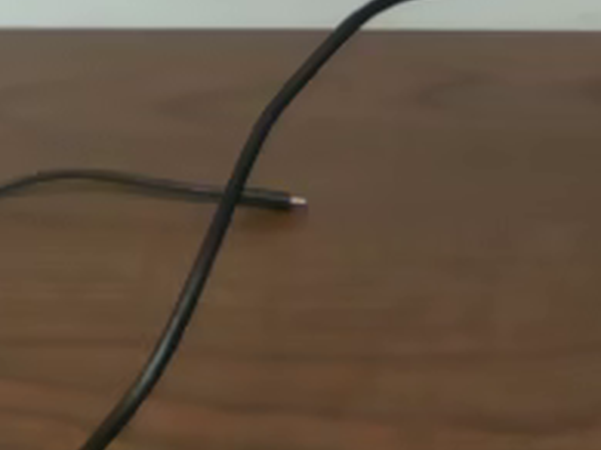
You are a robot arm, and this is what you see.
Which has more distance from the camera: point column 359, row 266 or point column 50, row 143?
Point column 50, row 143

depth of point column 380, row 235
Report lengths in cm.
42.1 centimetres

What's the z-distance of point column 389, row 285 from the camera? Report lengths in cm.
39.3 centimetres

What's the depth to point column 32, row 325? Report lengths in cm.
38.4 centimetres

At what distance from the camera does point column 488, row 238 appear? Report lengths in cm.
41.5 centimetres

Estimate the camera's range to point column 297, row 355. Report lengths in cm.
36.1 centimetres

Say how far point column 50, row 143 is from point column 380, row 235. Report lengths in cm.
18.1 centimetres

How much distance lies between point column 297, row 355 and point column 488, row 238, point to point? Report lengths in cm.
10.4 centimetres

